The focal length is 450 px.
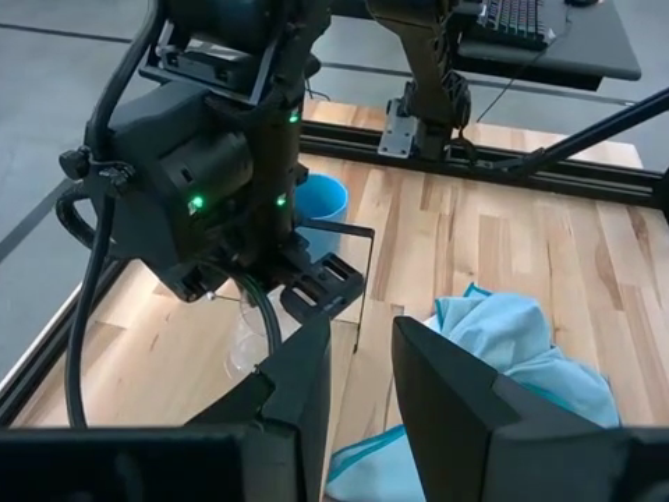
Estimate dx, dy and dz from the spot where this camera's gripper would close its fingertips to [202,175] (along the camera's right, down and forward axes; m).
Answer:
(-0.069, -0.056, 0.101)

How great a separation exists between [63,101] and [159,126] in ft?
9.055

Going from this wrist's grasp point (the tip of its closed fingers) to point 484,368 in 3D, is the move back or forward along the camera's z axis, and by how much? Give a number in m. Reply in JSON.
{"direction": "back", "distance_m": 0.033}

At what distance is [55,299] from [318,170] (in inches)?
49.82

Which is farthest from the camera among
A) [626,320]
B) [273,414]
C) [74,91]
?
[74,91]

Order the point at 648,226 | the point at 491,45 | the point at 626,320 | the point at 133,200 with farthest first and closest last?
the point at 491,45 > the point at 648,226 > the point at 626,320 > the point at 133,200

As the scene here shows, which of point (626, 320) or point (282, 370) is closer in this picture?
point (282, 370)

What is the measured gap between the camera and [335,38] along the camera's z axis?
2936 mm

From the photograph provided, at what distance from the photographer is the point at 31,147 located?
2.135 meters

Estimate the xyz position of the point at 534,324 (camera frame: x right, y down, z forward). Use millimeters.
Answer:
(221, 81, 504)

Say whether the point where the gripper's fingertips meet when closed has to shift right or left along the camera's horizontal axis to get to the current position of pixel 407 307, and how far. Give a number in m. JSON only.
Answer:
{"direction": "right", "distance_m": 0.082}

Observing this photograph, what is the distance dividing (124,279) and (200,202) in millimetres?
408

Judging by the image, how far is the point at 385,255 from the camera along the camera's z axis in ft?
2.006

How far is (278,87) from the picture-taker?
0.758 ft

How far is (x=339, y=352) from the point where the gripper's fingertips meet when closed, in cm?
36.4

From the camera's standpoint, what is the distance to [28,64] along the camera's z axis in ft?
8.895

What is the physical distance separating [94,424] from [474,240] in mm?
514

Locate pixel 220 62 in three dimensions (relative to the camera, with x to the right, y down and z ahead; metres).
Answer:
(-0.055, -0.091, 0.216)

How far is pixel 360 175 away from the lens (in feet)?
2.408

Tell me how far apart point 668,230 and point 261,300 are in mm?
660

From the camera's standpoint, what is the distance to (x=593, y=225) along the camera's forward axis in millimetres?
672

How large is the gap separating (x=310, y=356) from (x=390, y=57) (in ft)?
9.643

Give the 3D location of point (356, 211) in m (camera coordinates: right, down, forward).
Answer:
(0.031, -0.059, 0.671)

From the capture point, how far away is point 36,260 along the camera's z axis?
5.385ft

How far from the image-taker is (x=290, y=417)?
60 millimetres

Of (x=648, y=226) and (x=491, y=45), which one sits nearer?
(x=648, y=226)

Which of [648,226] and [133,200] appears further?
[648,226]
